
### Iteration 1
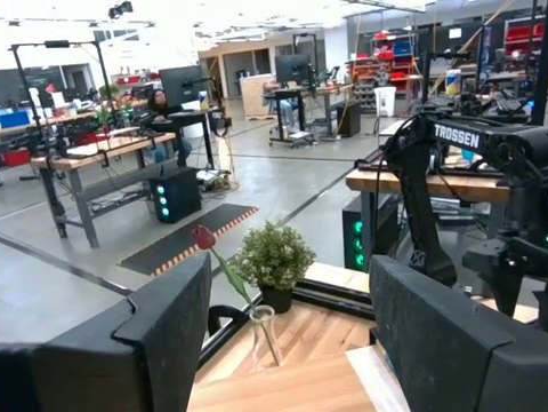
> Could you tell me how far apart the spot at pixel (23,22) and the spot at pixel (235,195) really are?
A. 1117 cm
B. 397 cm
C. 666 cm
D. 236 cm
B. 397 cm
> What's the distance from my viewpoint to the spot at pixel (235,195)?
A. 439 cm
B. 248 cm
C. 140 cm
A. 439 cm
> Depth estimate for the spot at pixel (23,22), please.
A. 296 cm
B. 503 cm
B. 503 cm

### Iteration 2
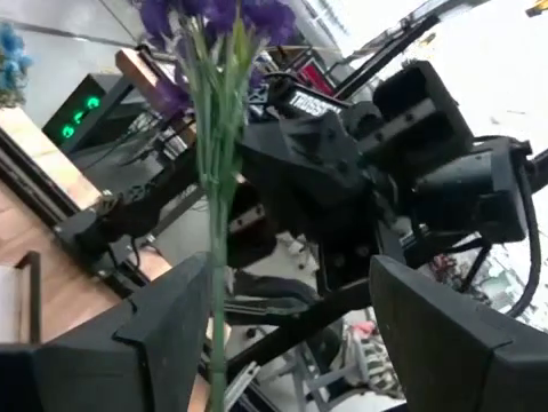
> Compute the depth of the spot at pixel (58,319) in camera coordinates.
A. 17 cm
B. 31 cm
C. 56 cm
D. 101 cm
C. 56 cm
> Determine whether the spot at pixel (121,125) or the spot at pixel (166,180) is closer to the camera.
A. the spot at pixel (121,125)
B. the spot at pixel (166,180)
B. the spot at pixel (166,180)
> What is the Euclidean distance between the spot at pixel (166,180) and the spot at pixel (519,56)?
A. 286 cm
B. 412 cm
B. 412 cm

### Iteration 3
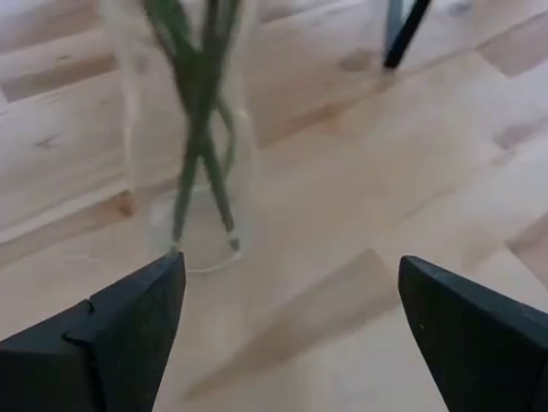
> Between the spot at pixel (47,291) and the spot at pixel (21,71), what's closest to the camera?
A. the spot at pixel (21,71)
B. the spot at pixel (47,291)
B. the spot at pixel (47,291)
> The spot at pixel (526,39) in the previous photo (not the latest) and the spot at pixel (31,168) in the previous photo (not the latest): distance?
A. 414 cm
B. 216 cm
A. 414 cm

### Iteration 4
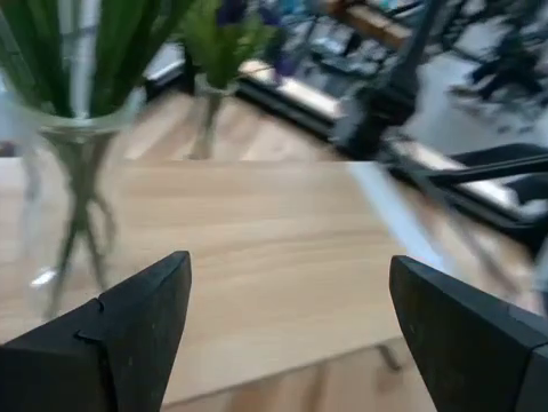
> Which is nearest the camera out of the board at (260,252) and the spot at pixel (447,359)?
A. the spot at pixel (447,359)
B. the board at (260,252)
A. the spot at pixel (447,359)
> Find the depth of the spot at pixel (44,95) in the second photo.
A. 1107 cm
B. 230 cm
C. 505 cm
B. 230 cm
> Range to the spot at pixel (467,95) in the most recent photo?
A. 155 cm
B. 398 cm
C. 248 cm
B. 398 cm
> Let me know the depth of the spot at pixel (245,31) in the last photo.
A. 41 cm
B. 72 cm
A. 41 cm
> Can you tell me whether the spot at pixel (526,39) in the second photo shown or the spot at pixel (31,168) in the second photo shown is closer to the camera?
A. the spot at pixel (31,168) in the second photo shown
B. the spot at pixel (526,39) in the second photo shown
A. the spot at pixel (31,168) in the second photo shown
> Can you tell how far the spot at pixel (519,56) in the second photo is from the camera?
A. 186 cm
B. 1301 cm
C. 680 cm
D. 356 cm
D. 356 cm
